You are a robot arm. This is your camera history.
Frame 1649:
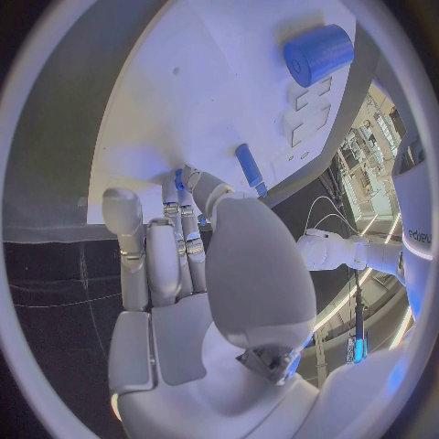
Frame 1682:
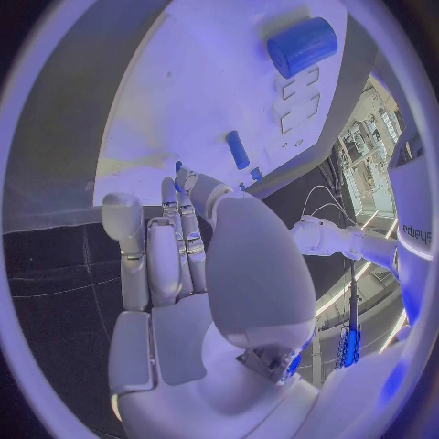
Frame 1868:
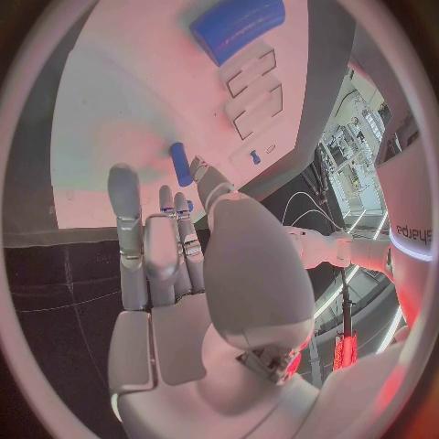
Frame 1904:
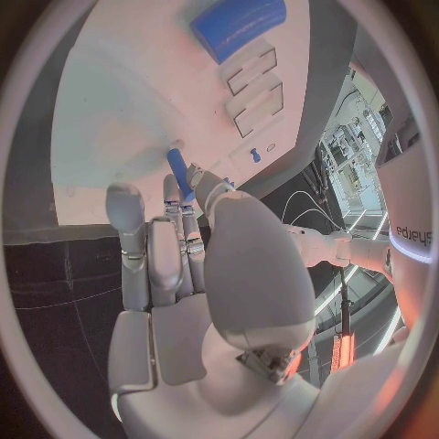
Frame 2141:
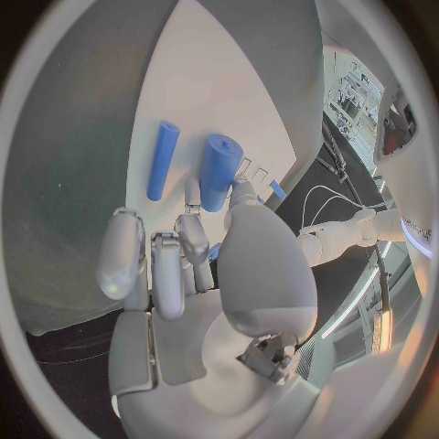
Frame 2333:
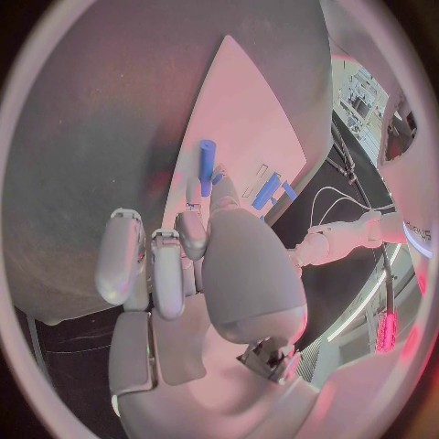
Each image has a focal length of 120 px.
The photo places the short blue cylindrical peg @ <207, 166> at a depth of 0.111 meters.
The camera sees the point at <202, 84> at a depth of 0.069 meters.
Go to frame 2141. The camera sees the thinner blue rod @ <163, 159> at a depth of 0.076 meters.
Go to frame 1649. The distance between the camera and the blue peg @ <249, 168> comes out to 0.121 meters.
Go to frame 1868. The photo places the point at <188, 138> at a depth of 0.136 meters.
